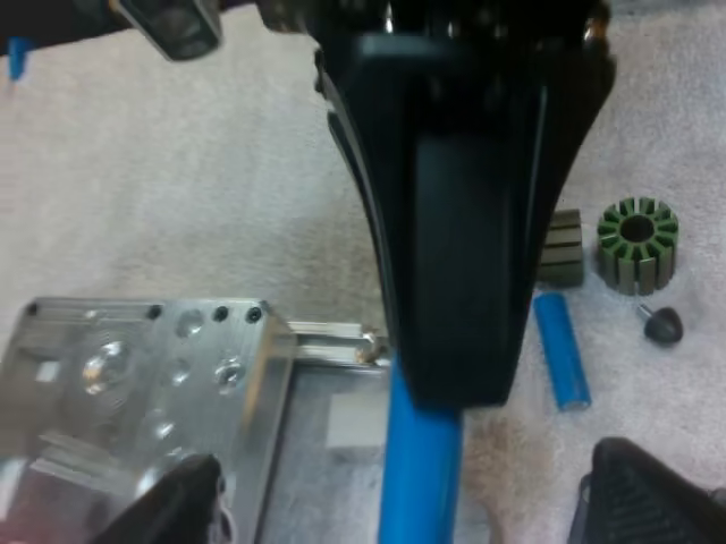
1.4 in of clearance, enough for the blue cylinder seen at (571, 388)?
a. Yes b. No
a
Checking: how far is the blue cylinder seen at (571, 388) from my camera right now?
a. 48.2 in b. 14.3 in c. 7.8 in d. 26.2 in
b
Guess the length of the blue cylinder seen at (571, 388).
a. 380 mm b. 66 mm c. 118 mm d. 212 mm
b
